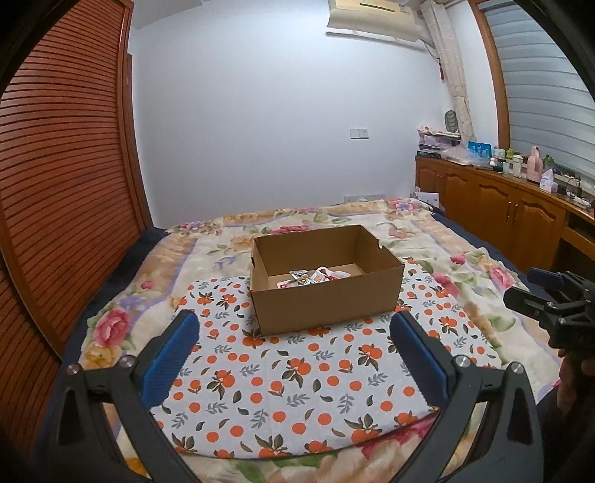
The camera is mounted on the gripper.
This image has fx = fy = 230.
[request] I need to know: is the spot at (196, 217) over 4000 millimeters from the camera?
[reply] No
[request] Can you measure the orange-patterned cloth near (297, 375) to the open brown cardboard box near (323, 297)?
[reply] 154 millimeters
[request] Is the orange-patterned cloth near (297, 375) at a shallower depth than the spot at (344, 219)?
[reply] Yes
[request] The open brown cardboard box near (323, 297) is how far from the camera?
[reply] 420 millimeters
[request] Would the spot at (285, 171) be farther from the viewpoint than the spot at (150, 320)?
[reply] Yes
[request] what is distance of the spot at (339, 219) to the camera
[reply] 1094 millimeters
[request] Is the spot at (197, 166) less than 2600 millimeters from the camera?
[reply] Yes
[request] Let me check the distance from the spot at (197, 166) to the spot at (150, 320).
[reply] 1608 millimeters
